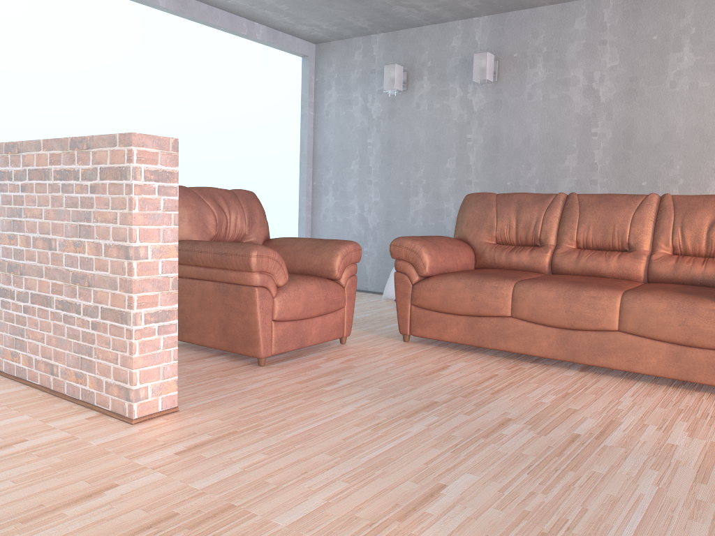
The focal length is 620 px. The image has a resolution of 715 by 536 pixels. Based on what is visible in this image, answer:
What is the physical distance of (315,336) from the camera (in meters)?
3.45

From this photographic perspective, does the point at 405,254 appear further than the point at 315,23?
No

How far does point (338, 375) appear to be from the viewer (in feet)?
9.92

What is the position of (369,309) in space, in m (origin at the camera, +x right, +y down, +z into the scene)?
(0.09, 0.34, 5.07)

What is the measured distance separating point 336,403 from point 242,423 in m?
0.44

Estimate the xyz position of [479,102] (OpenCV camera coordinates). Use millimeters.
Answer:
(1043, -1413, 5299)

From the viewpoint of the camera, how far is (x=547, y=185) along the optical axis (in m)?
5.00

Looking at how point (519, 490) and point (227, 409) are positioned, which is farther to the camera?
point (227, 409)

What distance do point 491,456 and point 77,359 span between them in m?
1.64

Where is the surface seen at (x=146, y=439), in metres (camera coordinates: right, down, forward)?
(-0.73, 0.59, 2.13)

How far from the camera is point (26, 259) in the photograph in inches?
105

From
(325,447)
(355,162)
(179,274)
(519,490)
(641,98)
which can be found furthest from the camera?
(355,162)

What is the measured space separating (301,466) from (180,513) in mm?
431

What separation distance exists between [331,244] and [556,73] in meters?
2.55

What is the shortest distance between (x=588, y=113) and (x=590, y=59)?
41 centimetres

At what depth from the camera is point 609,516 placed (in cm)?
169

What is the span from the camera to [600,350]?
3.14 meters

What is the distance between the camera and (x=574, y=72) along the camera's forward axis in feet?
15.8

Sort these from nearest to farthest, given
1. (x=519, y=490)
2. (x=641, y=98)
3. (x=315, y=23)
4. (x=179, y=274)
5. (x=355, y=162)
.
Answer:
1. (x=519, y=490)
2. (x=179, y=274)
3. (x=641, y=98)
4. (x=315, y=23)
5. (x=355, y=162)

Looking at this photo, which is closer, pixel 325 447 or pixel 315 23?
pixel 325 447

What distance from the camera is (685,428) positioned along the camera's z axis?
2.41 m

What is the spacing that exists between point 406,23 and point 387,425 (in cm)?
420

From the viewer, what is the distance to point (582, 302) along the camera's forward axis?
3.16 metres
